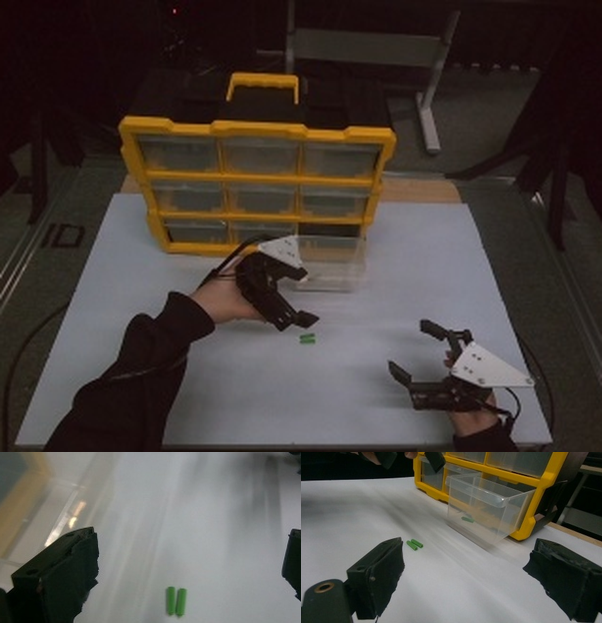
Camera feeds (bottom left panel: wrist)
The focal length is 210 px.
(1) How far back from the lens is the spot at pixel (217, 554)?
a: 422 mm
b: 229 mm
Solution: b: 229 mm
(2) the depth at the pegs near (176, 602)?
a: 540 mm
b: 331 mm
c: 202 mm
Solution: c: 202 mm
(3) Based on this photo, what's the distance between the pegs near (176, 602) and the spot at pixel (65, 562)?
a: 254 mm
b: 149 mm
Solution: b: 149 mm
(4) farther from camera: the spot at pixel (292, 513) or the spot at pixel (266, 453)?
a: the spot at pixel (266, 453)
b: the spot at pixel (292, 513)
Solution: a: the spot at pixel (266, 453)
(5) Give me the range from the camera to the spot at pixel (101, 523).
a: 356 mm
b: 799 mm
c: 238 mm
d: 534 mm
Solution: c: 238 mm
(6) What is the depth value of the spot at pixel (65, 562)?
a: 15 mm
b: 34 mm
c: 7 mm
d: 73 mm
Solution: d: 73 mm
